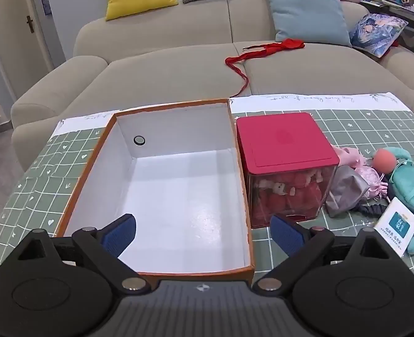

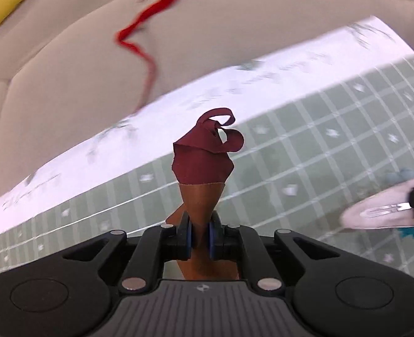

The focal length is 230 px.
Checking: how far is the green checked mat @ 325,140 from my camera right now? Around 306mm.
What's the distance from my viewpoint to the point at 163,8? Around 491mm.
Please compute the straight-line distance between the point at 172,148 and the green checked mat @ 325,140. Around 238mm.
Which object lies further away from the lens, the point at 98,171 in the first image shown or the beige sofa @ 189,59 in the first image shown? The beige sofa @ 189,59 in the first image shown.
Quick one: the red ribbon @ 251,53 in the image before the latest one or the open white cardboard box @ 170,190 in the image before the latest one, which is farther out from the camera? The red ribbon.
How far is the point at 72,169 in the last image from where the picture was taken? Around 411mm.
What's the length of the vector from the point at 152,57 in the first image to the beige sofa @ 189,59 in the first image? Around 241mm.
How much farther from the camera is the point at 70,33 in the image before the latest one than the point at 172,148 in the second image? 874mm.
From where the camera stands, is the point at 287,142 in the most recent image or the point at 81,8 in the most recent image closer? The point at 287,142 in the most recent image.
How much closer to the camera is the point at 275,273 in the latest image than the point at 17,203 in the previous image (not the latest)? 347mm.
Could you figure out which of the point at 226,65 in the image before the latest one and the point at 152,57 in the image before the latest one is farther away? The point at 152,57 in the image before the latest one.
